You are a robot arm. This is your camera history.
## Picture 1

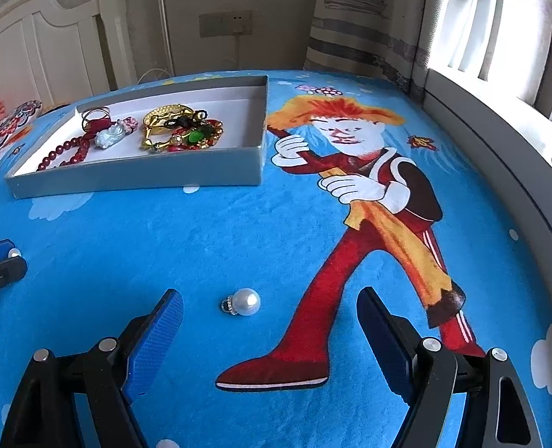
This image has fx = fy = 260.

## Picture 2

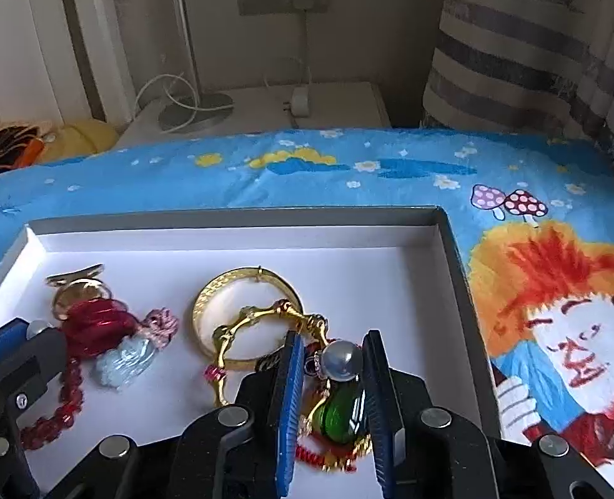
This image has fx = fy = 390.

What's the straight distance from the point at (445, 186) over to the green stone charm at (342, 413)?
188 mm
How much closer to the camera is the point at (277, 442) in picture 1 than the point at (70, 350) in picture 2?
95 mm
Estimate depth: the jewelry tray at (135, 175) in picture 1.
172 mm
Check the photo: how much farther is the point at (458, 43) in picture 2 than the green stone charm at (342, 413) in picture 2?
290 mm
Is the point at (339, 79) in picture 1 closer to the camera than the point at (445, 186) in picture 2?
no
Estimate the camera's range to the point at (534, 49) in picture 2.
380 mm
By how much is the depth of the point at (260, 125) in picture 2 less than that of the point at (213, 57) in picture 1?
105 mm
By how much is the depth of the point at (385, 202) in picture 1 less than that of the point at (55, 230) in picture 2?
59 mm
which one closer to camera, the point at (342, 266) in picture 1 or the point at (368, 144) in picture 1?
the point at (342, 266) in picture 1
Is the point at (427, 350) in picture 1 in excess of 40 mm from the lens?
yes
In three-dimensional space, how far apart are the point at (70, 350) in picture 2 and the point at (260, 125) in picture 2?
536 mm
